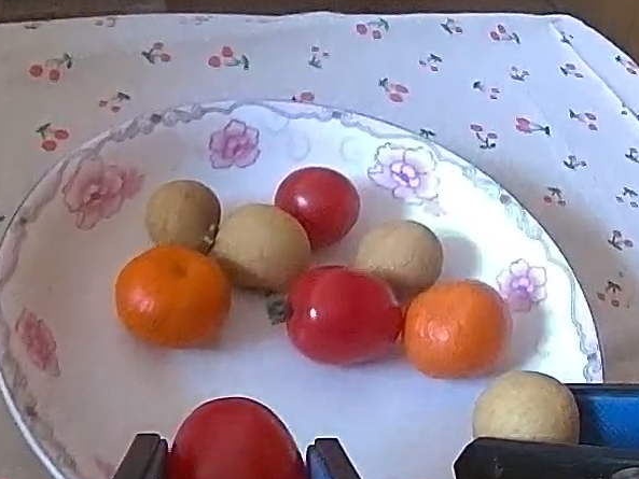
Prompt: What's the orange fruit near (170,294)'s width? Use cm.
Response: 3 centimeters

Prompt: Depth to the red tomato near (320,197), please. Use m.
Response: 0.27 meters

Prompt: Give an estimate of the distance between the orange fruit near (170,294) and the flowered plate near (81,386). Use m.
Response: 0.04 meters

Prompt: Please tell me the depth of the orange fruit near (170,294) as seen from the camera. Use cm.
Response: 23 centimeters

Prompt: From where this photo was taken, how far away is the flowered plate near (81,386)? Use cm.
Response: 22 centimeters

